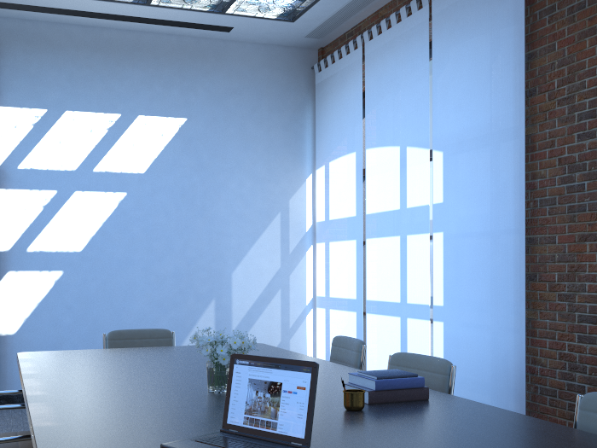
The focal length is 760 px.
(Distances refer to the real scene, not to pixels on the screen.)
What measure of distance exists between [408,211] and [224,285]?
258 centimetres

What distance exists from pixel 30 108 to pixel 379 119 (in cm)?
363

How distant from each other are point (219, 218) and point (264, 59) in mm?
1935

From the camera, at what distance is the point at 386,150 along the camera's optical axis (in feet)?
24.2

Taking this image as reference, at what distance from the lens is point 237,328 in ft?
28.2

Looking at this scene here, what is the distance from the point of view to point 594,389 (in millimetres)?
4860

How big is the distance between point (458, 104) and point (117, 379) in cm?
373

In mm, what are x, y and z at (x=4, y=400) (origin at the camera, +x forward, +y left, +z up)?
(7612, 3042, -1824)

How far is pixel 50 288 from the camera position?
786cm

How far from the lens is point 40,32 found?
7995 mm

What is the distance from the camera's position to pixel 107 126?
26.9 feet

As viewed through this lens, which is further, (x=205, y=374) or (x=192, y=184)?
(x=192, y=184)

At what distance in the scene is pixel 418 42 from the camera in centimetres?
688

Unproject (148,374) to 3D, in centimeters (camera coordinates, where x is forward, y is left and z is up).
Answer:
(405, 82, -82)

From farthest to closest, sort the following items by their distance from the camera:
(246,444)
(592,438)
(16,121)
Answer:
1. (16,121)
2. (592,438)
3. (246,444)

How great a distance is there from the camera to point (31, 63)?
794 centimetres

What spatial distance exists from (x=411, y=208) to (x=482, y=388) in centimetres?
181

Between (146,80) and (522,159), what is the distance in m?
4.51

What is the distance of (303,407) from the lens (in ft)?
7.58

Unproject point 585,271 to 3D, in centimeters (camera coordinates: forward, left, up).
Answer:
(498, -186, -31)

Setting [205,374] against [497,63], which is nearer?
[205,374]

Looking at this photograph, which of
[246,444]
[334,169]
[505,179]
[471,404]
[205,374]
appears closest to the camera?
[246,444]

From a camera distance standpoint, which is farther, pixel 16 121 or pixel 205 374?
pixel 16 121
